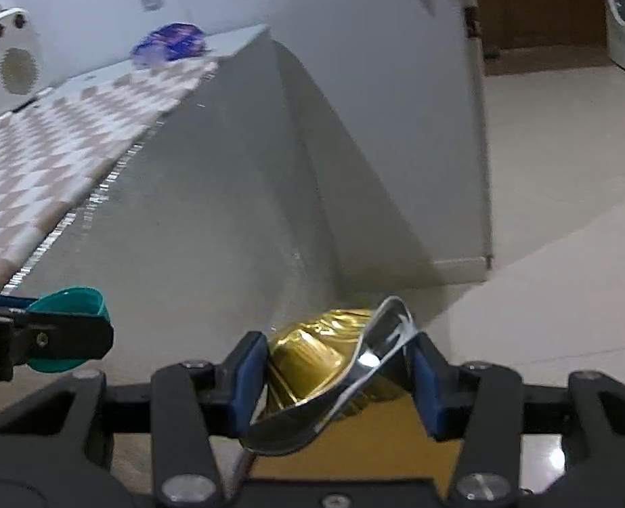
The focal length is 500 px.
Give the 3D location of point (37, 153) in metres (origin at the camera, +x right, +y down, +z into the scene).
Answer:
(-0.367, -0.127, 0.591)

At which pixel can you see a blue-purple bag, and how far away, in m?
[171, 44], 0.814 m

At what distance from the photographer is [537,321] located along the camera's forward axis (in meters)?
1.159

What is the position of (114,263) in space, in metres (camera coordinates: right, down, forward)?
(-0.185, 0.011, 0.449)

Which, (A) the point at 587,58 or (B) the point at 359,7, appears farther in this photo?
(A) the point at 587,58

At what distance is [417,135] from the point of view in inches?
44.09

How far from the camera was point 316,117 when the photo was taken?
1.133 meters

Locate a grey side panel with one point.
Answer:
(222,210)

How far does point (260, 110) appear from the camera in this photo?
0.852 metres

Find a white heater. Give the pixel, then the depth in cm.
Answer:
(2,61), 91.2 cm

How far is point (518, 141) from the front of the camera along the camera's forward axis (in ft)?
6.260

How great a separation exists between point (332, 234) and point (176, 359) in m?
0.773

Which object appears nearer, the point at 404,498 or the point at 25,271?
the point at 404,498

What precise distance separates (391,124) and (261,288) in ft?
1.805

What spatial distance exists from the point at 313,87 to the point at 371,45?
0.536 feet

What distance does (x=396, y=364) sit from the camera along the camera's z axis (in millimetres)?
131

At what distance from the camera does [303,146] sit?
42.31 inches

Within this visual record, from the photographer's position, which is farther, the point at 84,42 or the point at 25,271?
the point at 84,42

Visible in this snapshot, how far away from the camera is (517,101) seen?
2232 mm

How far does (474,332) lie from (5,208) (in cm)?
104.8
